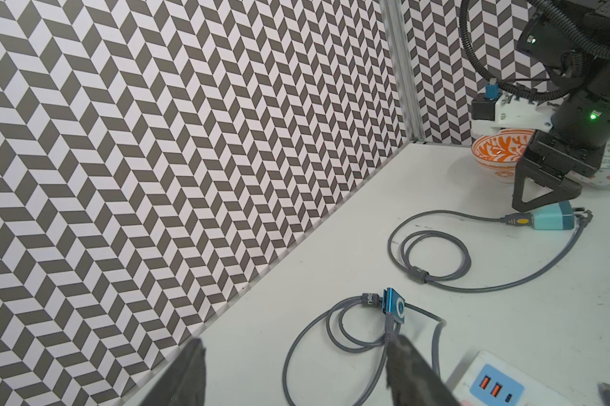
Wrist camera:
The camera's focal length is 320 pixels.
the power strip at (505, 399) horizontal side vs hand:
Right
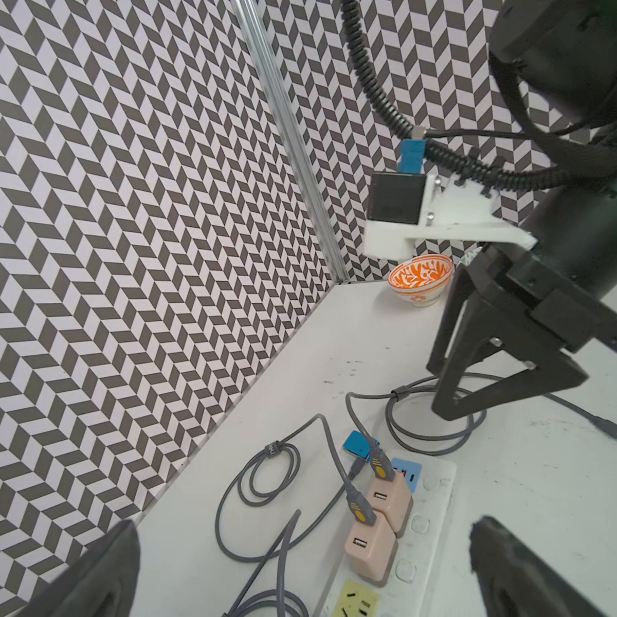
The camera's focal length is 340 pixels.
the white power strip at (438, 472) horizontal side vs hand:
Right
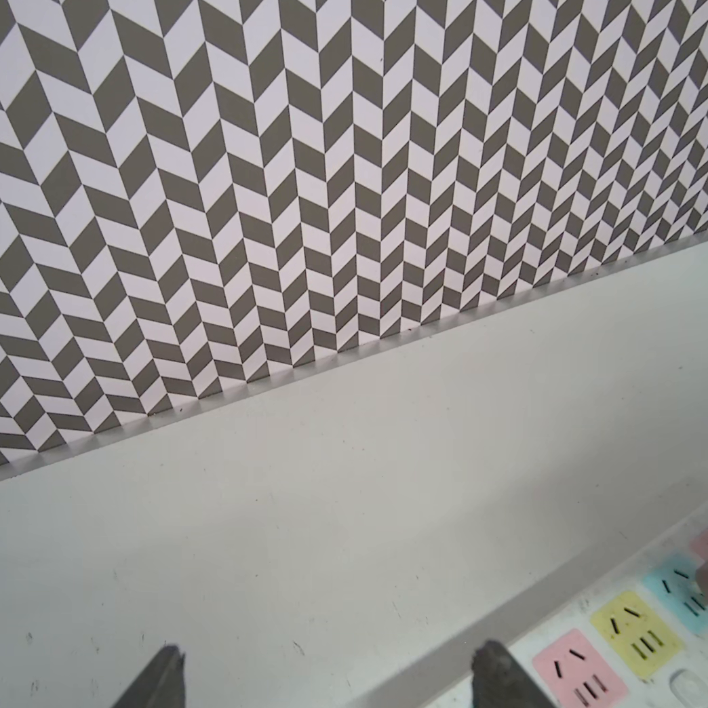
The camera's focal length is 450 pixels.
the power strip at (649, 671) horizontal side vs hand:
Right
